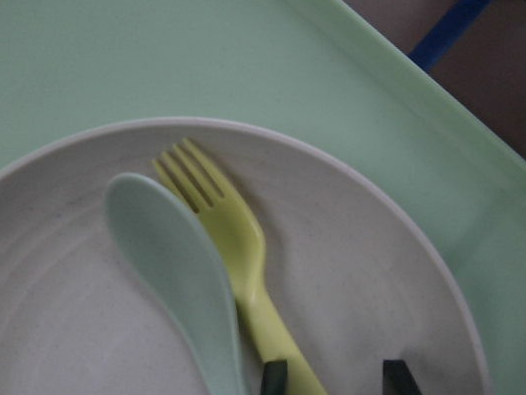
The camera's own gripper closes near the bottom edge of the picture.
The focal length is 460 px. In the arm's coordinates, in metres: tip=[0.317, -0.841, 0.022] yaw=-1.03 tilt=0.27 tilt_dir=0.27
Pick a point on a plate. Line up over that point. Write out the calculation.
Plate: pixel (90, 371)
Where the gripper would land: (329, 382)
Error right in the image: about -0.090 m
Error up in the image: about 0.006 m
Image right, in the arm's axes = (cos(yaw), sin(yaw)) = (cos(-1.03), sin(-1.03)) = (0.515, -0.857)
Image up, in the arm's axes = (-sin(yaw), cos(yaw)) = (0.857, 0.515)
Move = error right * image right + error up * image up = -0.090 * (0.515, -0.857) + 0.006 * (0.857, 0.515) = (-0.041, 0.080) m
New position = tip + move = (0.317, -0.841) + (-0.041, 0.080) = (0.276, -0.761) m
Distance to move = sqrt((-0.041)^2 + 0.080^2) = 0.090 m
Lined up before the move (within 0.02 m)? 0.090 >= 0.02, so no
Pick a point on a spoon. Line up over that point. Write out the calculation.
Spoon: pixel (157, 233)
Where the gripper would land: (329, 382)
Error right in the image: about -0.063 m
Error up in the image: about 0.056 m
Image right, in the arm's axes = (cos(yaw), sin(yaw)) = (cos(-1.03), sin(-1.03)) = (0.515, -0.857)
Image up, in the arm's axes = (-sin(yaw), cos(yaw)) = (0.857, 0.515)
Move = error right * image right + error up * image up = -0.063 * (0.515, -0.857) + 0.056 * (0.857, 0.515) = (0.016, 0.083) m
New position = tip + move = (0.317, -0.841) + (0.016, 0.083) = (0.333, -0.758) m
Distance to move = sqrt(0.016^2 + 0.083^2) = 0.085 m
Lined up before the move (within 0.02 m)? 0.085 >= 0.02, so no
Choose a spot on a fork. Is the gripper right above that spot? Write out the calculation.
Fork: pixel (186, 172)
Where the gripper would land: (329, 382)
Error right in the image: about -0.053 m
Error up in the image: about 0.079 m
Image right, in the arm's axes = (cos(yaw), sin(yaw)) = (cos(-1.03), sin(-1.03)) = (0.515, -0.857)
Image up, in the arm's axes = (-sin(yaw), cos(yaw)) = (0.857, 0.515)
Move = error right * image right + error up * image up = -0.053 * (0.515, -0.857) + 0.079 * (0.857, 0.515) = (0.040, 0.086) m
New position = tip + move = (0.317, -0.841) + (0.040, 0.086) = (0.357, -0.755) m
Distance to move = sqrt(0.040^2 + 0.086^2) = 0.095 m
Lined up (within 0.02 m)? 0.095 >= 0.02, so no
